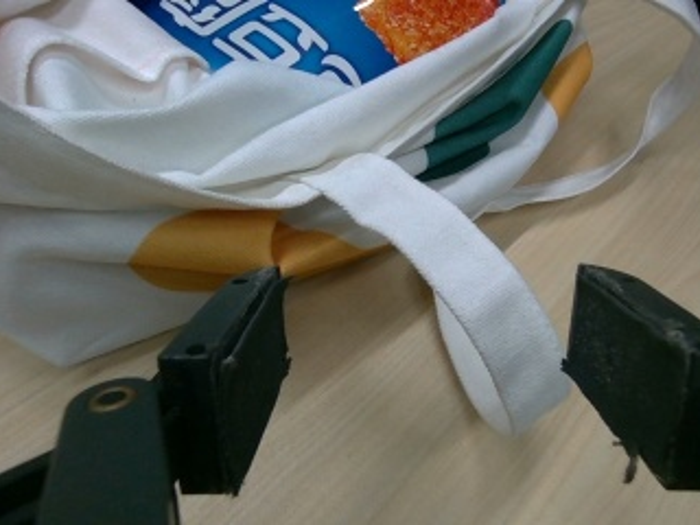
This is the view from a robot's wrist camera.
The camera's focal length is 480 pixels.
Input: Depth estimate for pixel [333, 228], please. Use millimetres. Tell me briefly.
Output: Depth: 162 millimeters.
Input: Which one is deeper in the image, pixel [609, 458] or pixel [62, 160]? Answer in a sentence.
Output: Pixel [609, 458] is further.
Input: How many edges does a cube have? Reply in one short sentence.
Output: A cube has twelve edges.
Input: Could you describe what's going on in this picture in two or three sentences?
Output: A white fabric bag with orange and dark green shapes printed on it lies on a light wood-look surface, with a blue packet showing at its opening. One of its white handles loops out towards the camera. The two dark jaws of a gripper are open on either side of the loop.
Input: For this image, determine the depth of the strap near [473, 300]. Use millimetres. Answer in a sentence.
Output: I'd say 124 millimeters.
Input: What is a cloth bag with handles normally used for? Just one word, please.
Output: Carrying
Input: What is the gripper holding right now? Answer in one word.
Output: Nothing
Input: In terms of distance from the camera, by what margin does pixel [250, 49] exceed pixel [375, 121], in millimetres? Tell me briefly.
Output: Looks like 35 millimeters.
